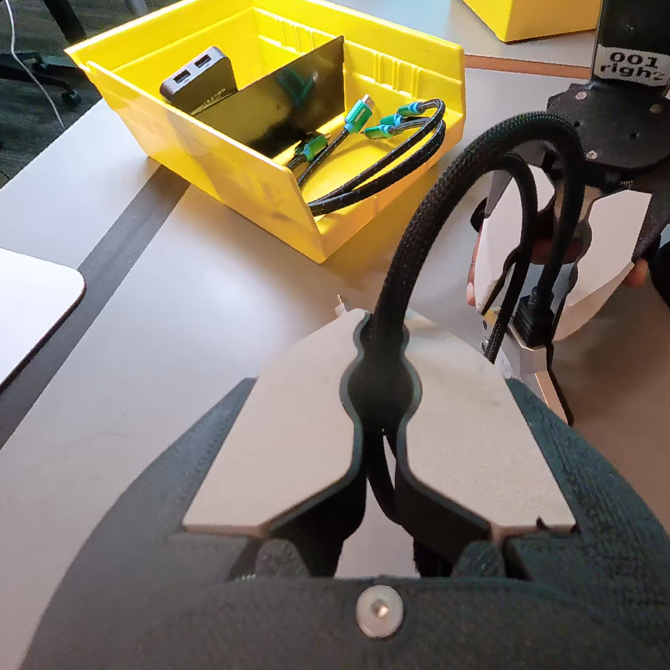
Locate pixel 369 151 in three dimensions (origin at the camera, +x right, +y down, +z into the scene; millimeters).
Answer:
(39, -198, 429)

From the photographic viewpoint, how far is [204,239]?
1.276 ft

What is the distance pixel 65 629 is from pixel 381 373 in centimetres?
7.6

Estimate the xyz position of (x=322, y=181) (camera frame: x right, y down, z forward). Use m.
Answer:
(-0.010, -0.157, 0.411)

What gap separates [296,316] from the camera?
330 mm

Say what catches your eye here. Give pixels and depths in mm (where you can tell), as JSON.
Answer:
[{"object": "yellow bin", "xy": [227, 176], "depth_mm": 345}, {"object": "dark box", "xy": [199, 79], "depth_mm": 323}, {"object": "thick black braided HDMI cable", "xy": [426, 217]}, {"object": "switch", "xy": [533, 360], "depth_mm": 220}]

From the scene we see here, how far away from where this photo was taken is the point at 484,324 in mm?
299

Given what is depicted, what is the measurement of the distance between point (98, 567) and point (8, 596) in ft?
0.873

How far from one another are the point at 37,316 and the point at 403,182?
324 millimetres

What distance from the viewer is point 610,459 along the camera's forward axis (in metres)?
0.237

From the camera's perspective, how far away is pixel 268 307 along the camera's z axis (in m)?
0.337

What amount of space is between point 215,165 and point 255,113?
8.0 cm

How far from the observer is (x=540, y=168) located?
0.709 feet

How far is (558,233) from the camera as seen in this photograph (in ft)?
0.508

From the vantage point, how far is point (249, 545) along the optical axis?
0.063 meters
